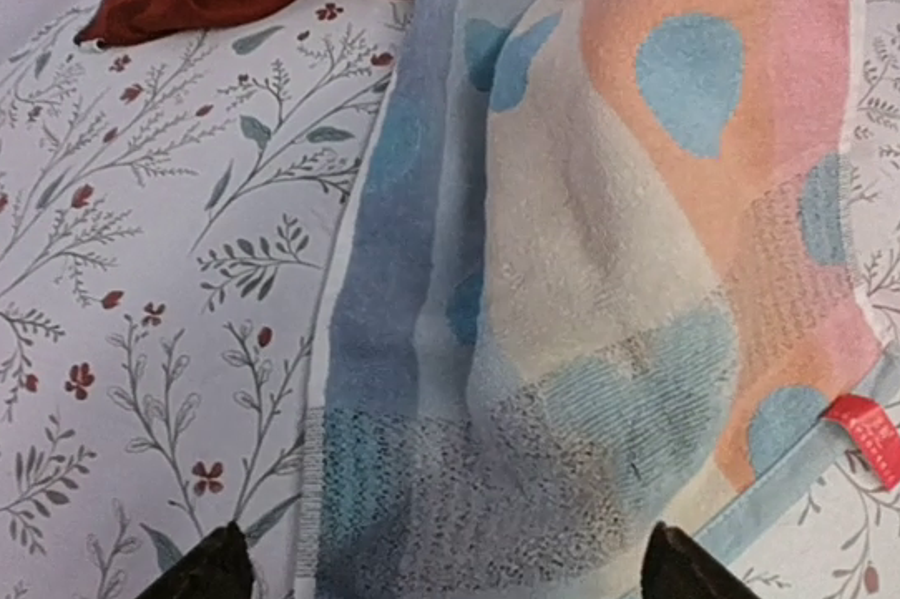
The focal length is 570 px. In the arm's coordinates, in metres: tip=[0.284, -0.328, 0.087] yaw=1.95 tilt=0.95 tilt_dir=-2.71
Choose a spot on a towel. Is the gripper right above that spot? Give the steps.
Towel: pixel (595, 319)
Spot straight below the gripper: (465, 559)
Gap right in the image ≈ 0.037 m
Gap up in the image ≈ 0.060 m
Image right, in the arm's axes = (cos(yaw), sin(yaw)) = (cos(1.95), sin(1.95)) = (-0.370, 0.929)
Image up, in the arm's axes = (-sin(yaw), cos(yaw)) = (-0.929, -0.370)
Move = gap right × image right + gap up × image up = 0.037 × (-0.370, 0.929) + 0.060 × (-0.929, -0.370) = (-0.069, 0.012) m
Goal = tip + move = (0.284, -0.328) + (-0.069, 0.012) = (0.215, -0.316) m
Length of the move = √((-0.069)² + 0.012²) = 0.070 m
Lined up (within 0.02 m)? 0.070 ≥ 0.02, so no
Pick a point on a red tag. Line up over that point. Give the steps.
Red tag: pixel (857, 413)
Spot straight below the gripper: (465, 559)
Gap right in the image ≈ 0.139 m
Gap up in the image ≈ 0.033 m
Image right, in the arm's axes = (cos(yaw), sin(yaw)) = (cos(1.95), sin(1.95)) = (-0.370, 0.929)
Image up, in the arm's axes = (-sin(yaw), cos(yaw)) = (-0.929, -0.370)
Move = gap right × image right + gap up × image up = 0.139 × (-0.370, 0.929) + 0.033 × (-0.929, -0.370) = (-0.082, 0.117) m
Goal = tip + move = (0.284, -0.328) + (-0.082, 0.117) = (0.202, -0.211) m
Length of the move = √((-0.082)² + 0.117²) = 0.143 m
Lined up before moving (within 0.02 m)? 0.143 ≥ 0.02, so no
